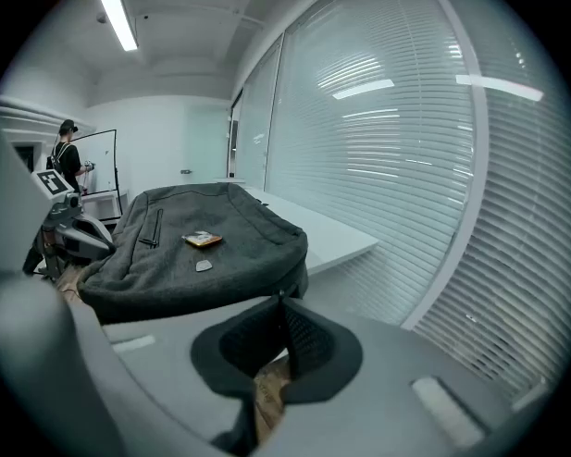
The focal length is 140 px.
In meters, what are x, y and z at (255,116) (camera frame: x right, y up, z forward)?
(-0.290, 1.122, 1.151)

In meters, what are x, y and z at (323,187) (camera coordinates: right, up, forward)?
(0.167, 0.181, 0.590)

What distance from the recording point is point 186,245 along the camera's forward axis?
0.187 m

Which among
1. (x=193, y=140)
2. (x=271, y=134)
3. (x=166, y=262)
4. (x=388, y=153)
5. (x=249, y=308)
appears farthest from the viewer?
(x=193, y=140)

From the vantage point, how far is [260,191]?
1016 mm

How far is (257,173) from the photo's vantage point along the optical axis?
45.62 inches

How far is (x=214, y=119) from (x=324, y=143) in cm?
283.4

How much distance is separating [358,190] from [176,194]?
0.567m

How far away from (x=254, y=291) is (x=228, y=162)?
3091 millimetres

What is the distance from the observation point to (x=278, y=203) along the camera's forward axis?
0.664 metres

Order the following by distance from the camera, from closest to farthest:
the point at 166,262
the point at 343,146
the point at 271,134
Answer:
the point at 166,262
the point at 343,146
the point at 271,134

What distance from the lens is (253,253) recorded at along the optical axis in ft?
0.618

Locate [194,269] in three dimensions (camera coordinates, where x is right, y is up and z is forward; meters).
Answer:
(-0.109, -0.050, 0.146)

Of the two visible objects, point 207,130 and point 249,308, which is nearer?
point 249,308

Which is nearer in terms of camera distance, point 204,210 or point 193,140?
point 204,210

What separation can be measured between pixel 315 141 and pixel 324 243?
1.732ft

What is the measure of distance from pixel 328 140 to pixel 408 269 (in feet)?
1.859

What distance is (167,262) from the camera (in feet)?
0.467

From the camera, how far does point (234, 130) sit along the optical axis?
2.338 meters

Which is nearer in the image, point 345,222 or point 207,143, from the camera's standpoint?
point 345,222

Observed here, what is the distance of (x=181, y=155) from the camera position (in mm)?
2095

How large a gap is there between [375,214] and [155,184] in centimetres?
329.9

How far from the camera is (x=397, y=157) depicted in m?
0.325
